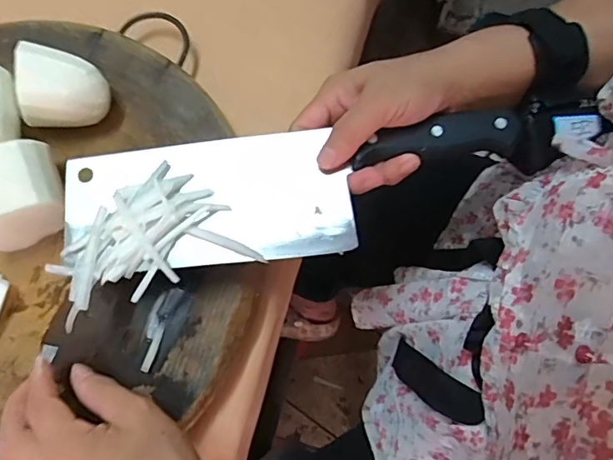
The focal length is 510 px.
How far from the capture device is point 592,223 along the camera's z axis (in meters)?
0.283

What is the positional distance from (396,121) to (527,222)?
0.107m

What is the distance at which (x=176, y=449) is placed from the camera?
28.9 cm

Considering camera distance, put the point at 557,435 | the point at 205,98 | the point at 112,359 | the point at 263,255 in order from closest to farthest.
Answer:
the point at 557,435 < the point at 263,255 < the point at 112,359 < the point at 205,98

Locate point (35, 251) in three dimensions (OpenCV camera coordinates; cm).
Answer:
(-19.4, 1.5, 36.6)

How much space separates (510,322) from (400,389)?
0.536 feet

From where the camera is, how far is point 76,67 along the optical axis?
0.354 metres

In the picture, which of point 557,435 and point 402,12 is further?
point 402,12

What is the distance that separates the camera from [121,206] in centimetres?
31.2

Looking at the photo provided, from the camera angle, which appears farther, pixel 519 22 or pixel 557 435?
pixel 519 22

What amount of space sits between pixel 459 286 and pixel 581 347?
154 millimetres

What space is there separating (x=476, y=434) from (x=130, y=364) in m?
0.247

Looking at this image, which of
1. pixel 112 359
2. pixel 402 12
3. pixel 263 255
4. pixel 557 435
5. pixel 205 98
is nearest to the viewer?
pixel 557 435

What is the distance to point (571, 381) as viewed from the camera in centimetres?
26.3

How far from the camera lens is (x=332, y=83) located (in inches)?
13.22

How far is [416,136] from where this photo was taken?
0.324 meters

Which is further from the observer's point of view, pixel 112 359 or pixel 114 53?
pixel 114 53

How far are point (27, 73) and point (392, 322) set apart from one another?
1.154ft

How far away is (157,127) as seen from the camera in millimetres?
386

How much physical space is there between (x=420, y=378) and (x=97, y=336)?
9.83 inches

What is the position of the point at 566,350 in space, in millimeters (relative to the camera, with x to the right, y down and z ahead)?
(137, 63, 270)

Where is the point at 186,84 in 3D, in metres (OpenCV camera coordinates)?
(-0.092, -0.112, 0.394)

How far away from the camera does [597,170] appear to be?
0.977 ft
